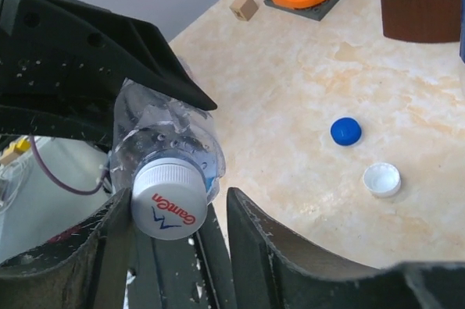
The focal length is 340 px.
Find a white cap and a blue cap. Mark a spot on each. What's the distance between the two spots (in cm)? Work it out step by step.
White cap: at (169, 200), depth ≈ 13.3 cm
Blue cap: at (345, 129), depth ≈ 36.2 cm
Offset in the image plane ≈ 17.9 cm
Depth offset = 36.2 − 13.3 = 22.9 cm
Straight-line distance = √(offset in the image plane² + depth offset²) = √(17.9² + 22.9²) = 29.1 cm
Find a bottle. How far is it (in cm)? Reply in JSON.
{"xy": [168, 158], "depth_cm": 14.4}
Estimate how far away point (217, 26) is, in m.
0.632
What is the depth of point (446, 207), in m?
0.286
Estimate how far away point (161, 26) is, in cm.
75.0
